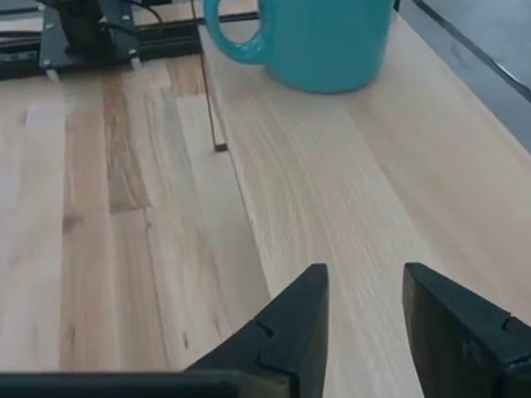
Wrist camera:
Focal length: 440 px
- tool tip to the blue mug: 24 centimeters
